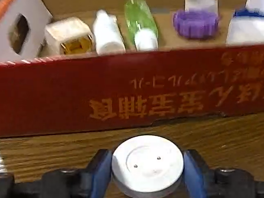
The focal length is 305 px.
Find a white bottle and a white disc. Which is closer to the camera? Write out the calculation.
White bottle: at (108, 32), depth ~ 30.9 cm
White disc: at (148, 169), depth ~ 13.8 cm
Depths: 13.8 < 30.9
Closer: white disc
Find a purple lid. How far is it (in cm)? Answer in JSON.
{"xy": [196, 25], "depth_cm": 33.5}
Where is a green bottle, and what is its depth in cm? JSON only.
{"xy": [141, 22], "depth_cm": 32.5}
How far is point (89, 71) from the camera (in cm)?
19.3
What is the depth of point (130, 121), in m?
0.227
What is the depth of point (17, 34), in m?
0.286
